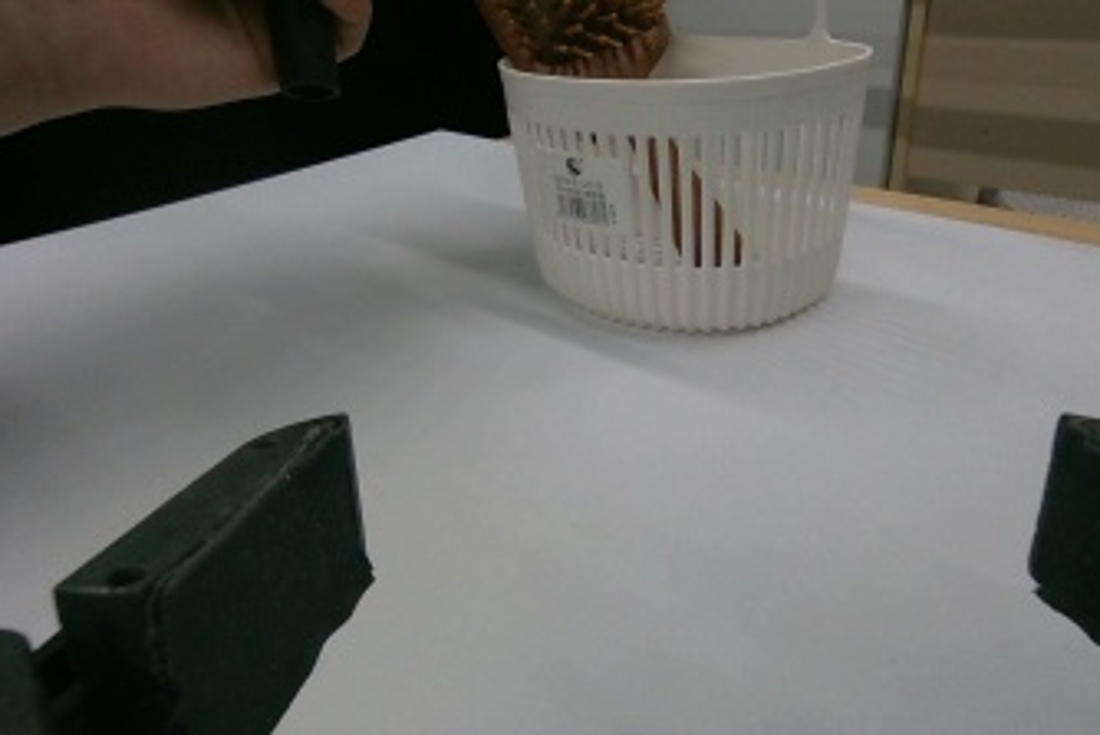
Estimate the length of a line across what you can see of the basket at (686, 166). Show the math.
Real size ~ 13.7 cm
Edge pixels: (524, 192), (849, 177)
Size in pixels = sqrt((849 - 524)**2 + (192 - 177)**2) = 325 px
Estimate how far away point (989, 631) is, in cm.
17.1
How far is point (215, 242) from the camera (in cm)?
44.5
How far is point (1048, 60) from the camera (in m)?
1.188
